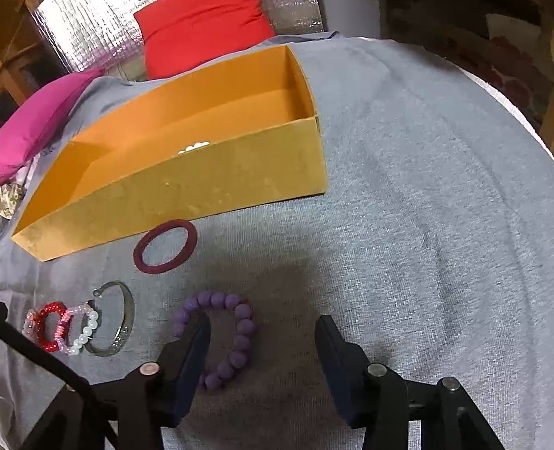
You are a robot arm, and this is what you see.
(1) How much greater is the camera distance to the spot at (122, 150) than to the spot at (312, 178)?
Solution: 16.3 cm
(2) Does the spot at (423, 230) sit beyond the 40 cm mark from the camera? Yes or no?
Solution: No
(3) Taking depth into account, what's the distance between the spot at (105, 374) and the spot at (423, 230)?
Solution: 24.3 cm
(4) Which is more close to camera, the spot at (200, 361) or the spot at (105, 374)?
Solution: The spot at (200, 361)
(5) How far is the spot at (236, 199) from where the picture was taken?
Solution: 18.5 cm
(6) What depth does the camera see the spot at (347, 266) at?
Solution: 14.9 cm
(7) Give me the direct distance from the spot at (236, 199) to the spot at (347, 266).
Solution: 9.0 cm
(8) If you stretched a string from the spot at (122, 150) straight to the spot at (312, 178), how long would it be?
Solution: 31.6 cm
